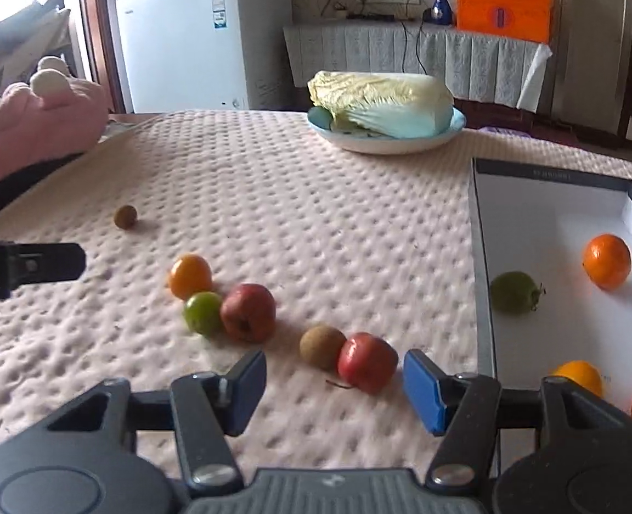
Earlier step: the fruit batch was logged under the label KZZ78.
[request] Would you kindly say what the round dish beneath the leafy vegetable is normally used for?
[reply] Holding or serving food
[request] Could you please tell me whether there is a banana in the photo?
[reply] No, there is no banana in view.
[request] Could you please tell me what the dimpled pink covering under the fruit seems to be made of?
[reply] Quilted fabric
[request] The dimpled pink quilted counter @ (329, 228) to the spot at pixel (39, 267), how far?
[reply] 24 centimeters.
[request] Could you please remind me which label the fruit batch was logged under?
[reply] The fruit batch was logged under the label KZZ78.
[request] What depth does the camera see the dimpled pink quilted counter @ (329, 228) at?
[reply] 34 centimeters.
